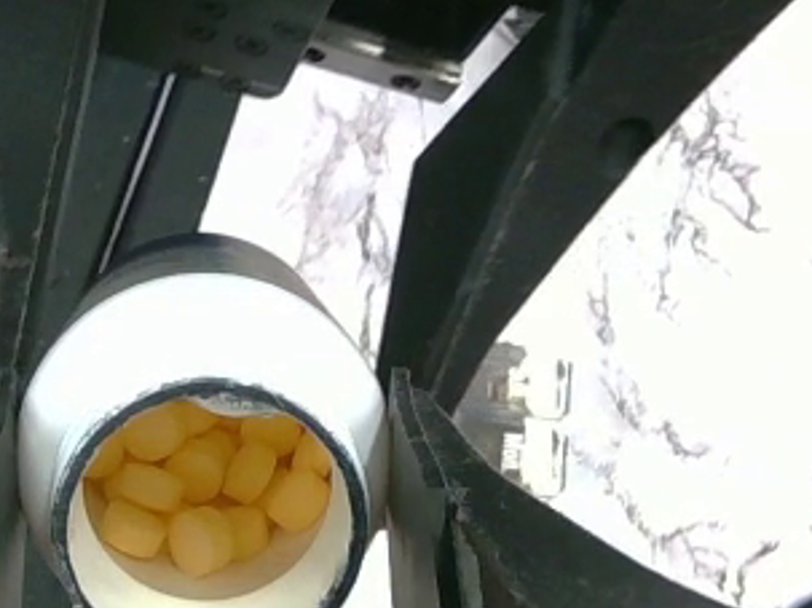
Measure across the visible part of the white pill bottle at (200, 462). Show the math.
Physical span ~ 4.6 cm
Opposite edges: (60, 575), (353, 340)
Span in pixels = sqrt((353 - 60)**2 + (575 - 340)**2) = 376 px
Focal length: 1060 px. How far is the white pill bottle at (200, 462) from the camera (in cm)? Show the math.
Distance = focal length * physical span / span in pixels = 1060 * 4.6 / 376 = 13.0 cm
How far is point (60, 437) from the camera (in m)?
0.13
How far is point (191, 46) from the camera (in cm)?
19.9
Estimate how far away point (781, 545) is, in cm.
38.9
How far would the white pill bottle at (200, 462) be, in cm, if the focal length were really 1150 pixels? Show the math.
Distance = focal length * physical span / span in pixels = 1150 * 4.6 / 376 = 14.1 cm
